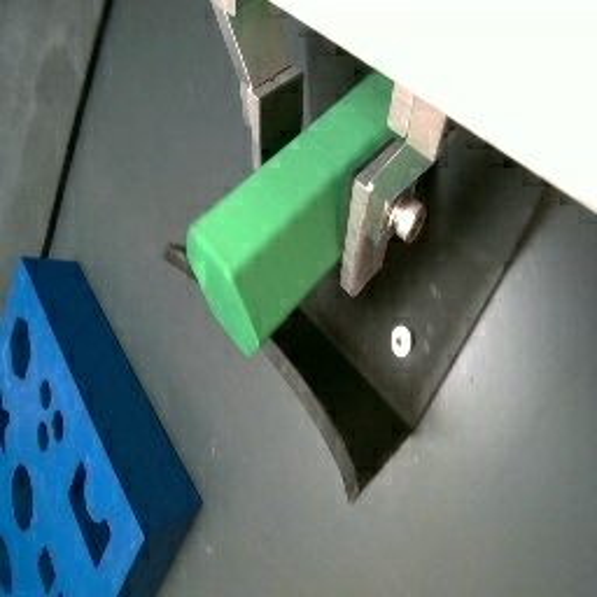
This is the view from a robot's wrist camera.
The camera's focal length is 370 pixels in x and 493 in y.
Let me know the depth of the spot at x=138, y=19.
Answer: 12.3 in
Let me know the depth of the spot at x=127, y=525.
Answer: 9.2 in
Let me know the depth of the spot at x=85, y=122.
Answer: 14.1 in
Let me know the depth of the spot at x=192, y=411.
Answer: 10.7 in
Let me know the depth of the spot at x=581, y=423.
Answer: 5.9 in
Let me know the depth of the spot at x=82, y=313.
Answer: 12.6 in
